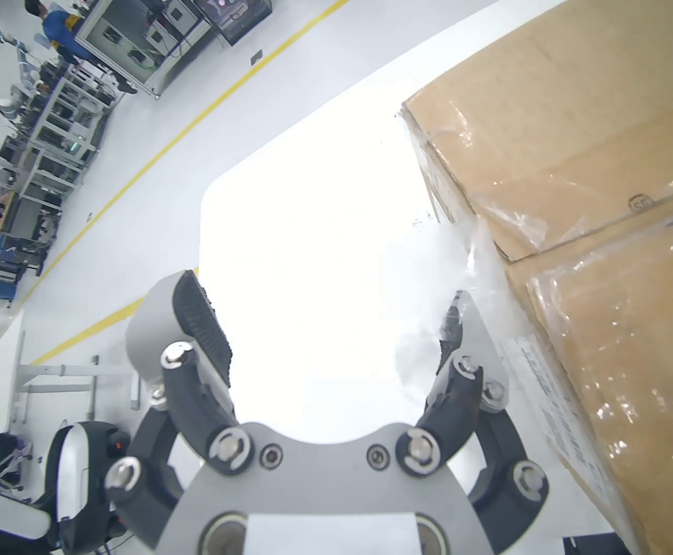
The estimated depth of pixel (317, 145) from the camera is 409mm.
The estimated depth of pixel (366, 191) from the camera is 342mm.
Along the camera's viewing axis, pixel (170, 349) is 82mm out.
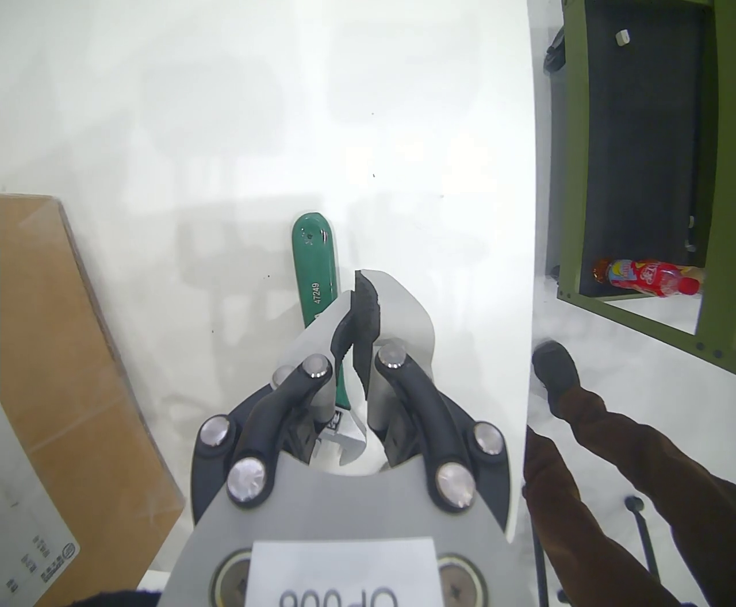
The estimated depth of pixel (336, 30) from the camera is 118mm.
The estimated depth of pixel (107, 262) from the camera is 155mm.
Along the camera's viewing axis, pixel (561, 118) is 650mm out.
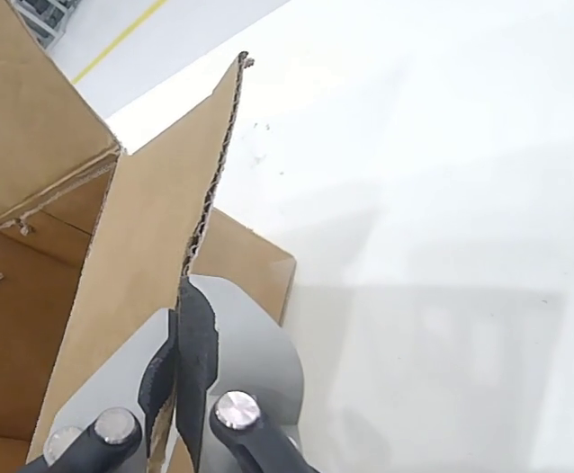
The estimated depth of pixel (400, 402) from the camera is 246mm.
The estimated depth of pixel (493, 72) from the camera is 304mm.
Along the camera's viewing axis, pixel (268, 424) is 75mm out.
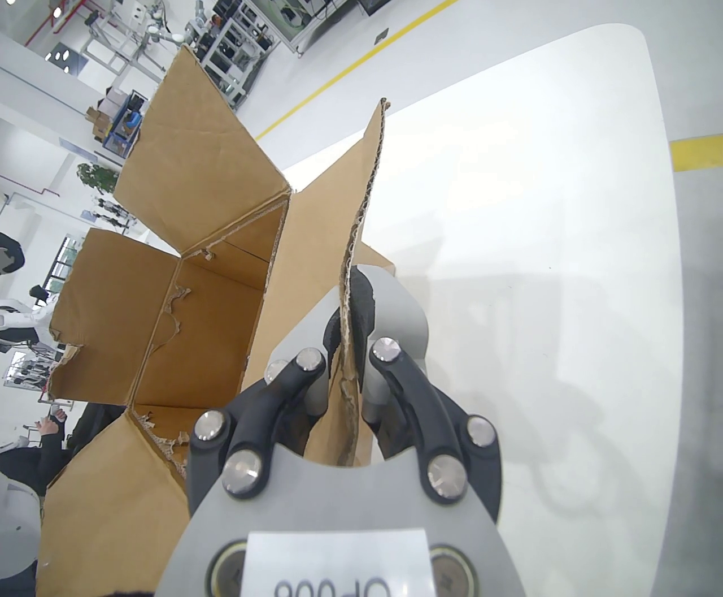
The estimated depth of pixel (262, 515) from the camera is 52mm.
The estimated depth of pixel (594, 323) from the camera is 186mm.
Along the camera's viewing axis, pixel (398, 35) is 1701mm out.
